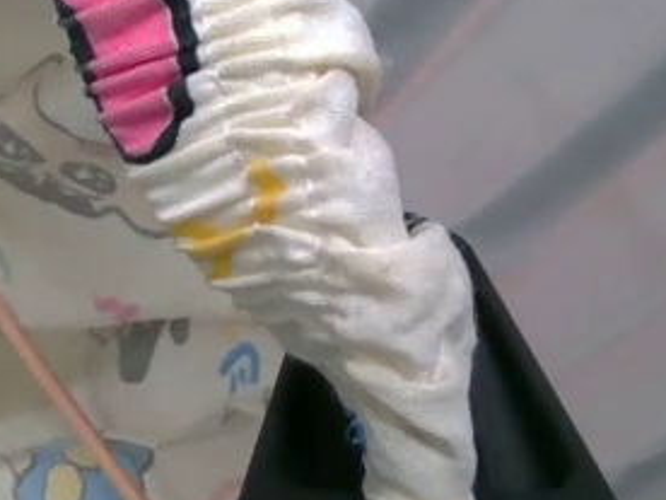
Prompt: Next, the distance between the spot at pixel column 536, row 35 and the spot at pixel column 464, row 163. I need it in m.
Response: 0.24

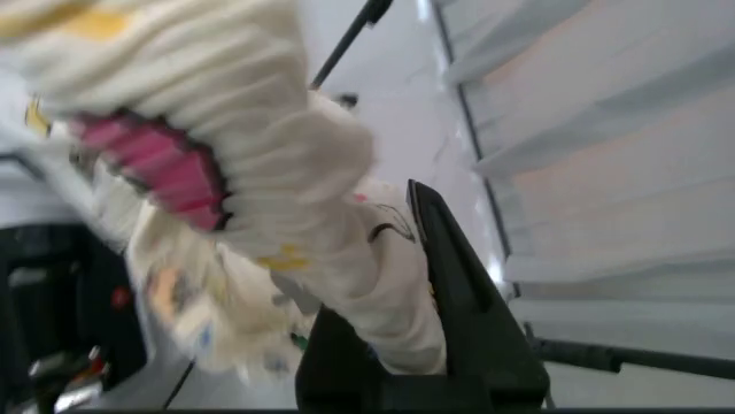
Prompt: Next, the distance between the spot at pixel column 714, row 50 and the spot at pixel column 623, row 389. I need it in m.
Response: 0.97

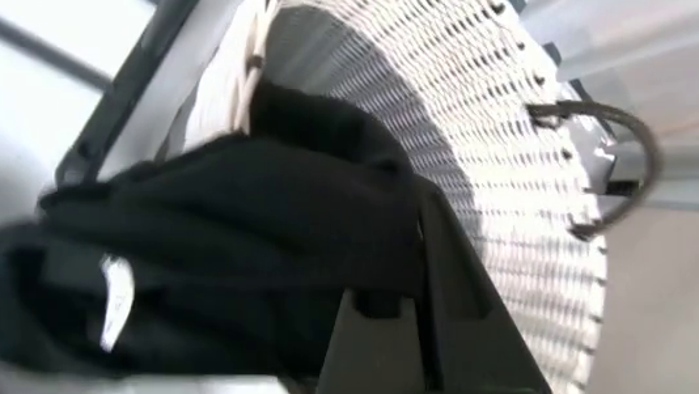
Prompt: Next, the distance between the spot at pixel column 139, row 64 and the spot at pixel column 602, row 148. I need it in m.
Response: 1.31

